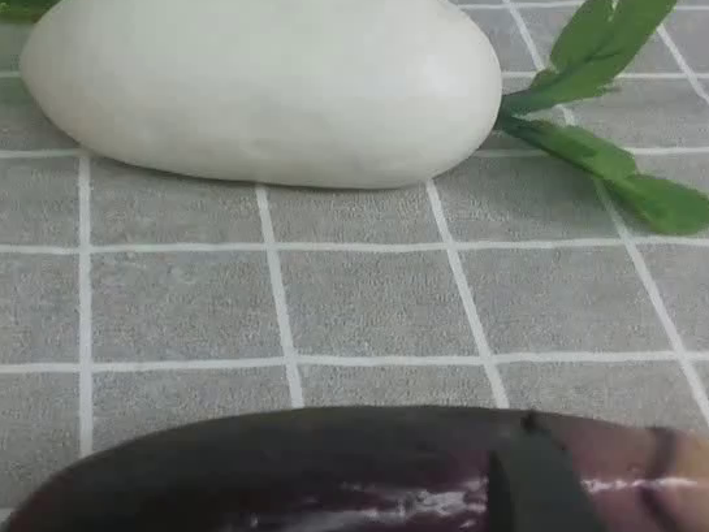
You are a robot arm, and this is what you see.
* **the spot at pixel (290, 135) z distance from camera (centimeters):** 29.9
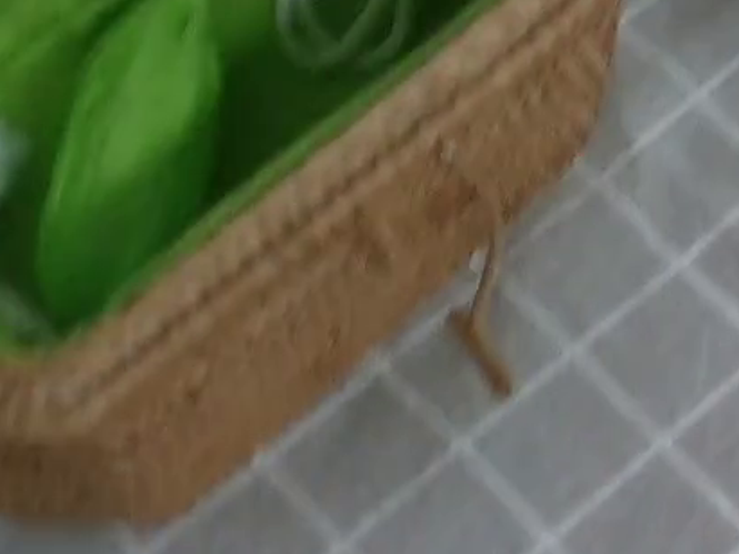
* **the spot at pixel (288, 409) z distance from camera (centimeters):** 50.4
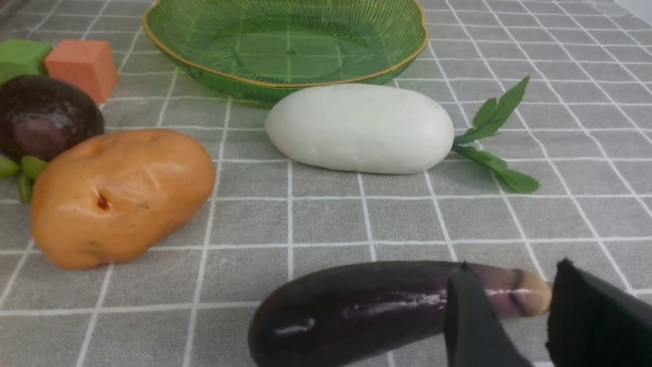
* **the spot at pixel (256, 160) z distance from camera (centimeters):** 32.5
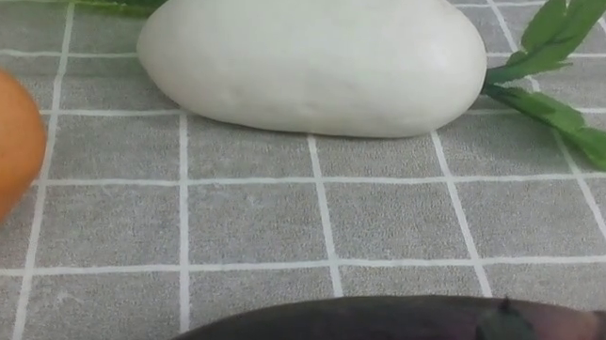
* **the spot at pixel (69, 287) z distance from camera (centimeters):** 26.1
